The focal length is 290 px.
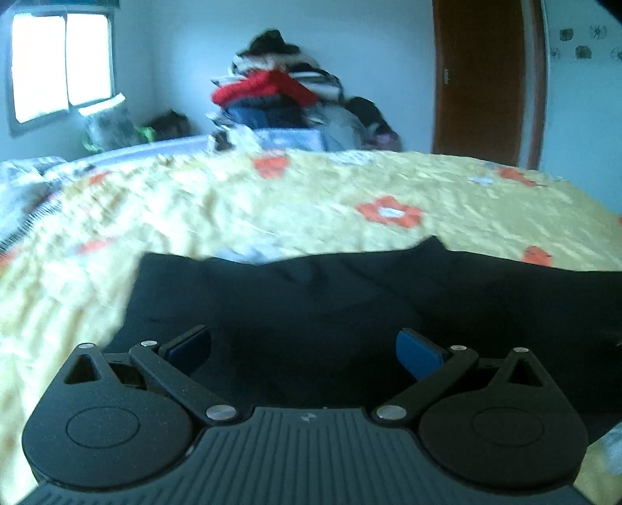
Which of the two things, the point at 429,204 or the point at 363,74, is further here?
the point at 363,74

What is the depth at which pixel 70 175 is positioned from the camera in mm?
784

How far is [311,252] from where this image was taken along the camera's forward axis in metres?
0.304

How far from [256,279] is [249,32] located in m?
2.691

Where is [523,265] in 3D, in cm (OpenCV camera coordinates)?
(23.0, 0.4, 25.0)

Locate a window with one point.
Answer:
[58, 62]

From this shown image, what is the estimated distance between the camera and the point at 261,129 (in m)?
1.633

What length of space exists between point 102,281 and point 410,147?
8.361 ft

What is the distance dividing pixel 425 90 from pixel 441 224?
2323 millimetres

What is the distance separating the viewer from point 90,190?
0.549 m

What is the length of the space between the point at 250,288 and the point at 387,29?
101.73 inches

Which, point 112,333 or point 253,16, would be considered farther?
point 253,16

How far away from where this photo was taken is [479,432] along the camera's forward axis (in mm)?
49

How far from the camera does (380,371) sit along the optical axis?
17.1 cm

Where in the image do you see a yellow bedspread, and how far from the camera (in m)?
[272,210], 0.400 m

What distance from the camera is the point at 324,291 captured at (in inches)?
9.32

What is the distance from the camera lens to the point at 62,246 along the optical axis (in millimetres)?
335

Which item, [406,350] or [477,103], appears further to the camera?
[477,103]

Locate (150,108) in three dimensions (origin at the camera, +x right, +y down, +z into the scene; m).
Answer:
(-1.578, -1.529, 2.300)
